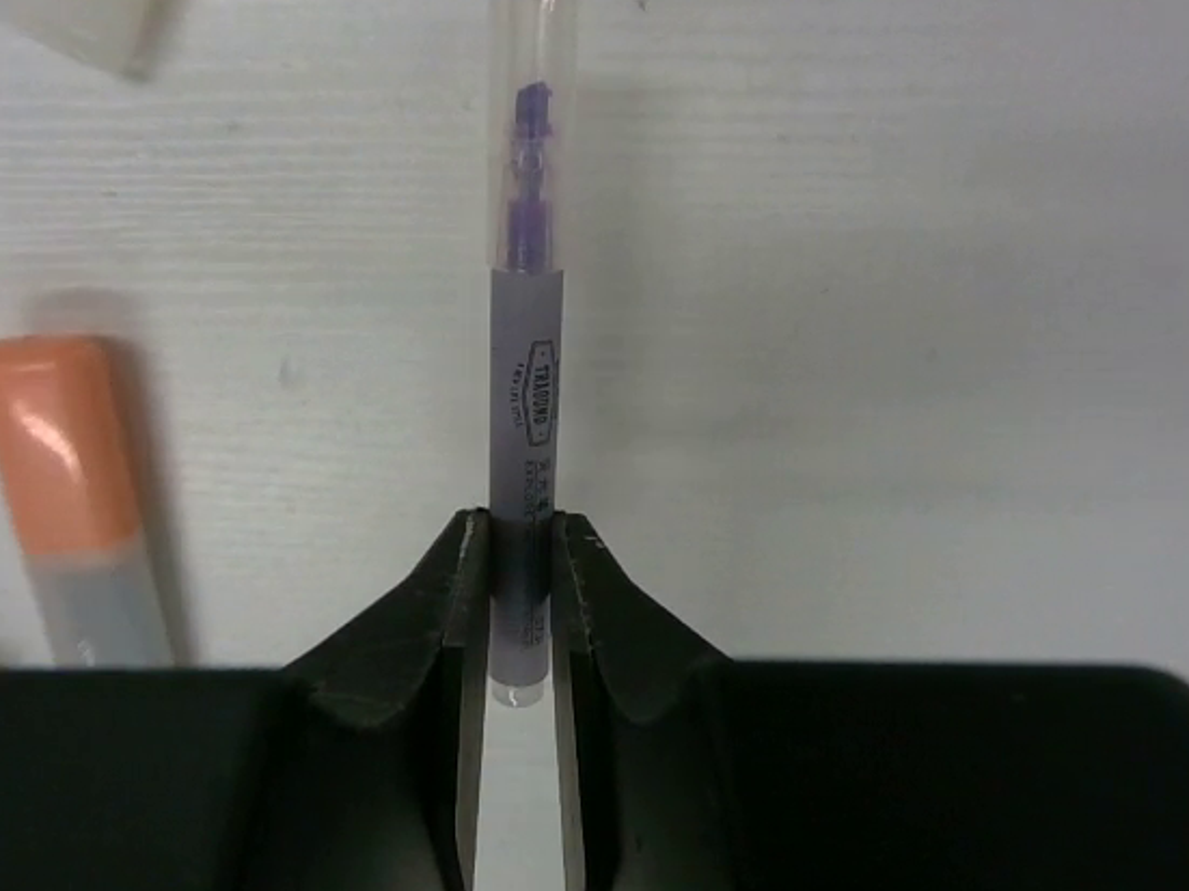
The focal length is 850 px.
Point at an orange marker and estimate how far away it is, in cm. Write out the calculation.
Location: (44, 389)
Endpoints: (11, 519), (134, 492)
Apparent span = √((134 − 11)² + (519 − 492)²) = 126 px
Actual span ≈ 2.3 cm
Depth = focal length × actual span ÷ apparent span = 850 × 2.3 ÷ 126 = 15.5 cm
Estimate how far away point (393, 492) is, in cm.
18.3
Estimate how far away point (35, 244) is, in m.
0.161
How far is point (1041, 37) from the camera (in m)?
0.158
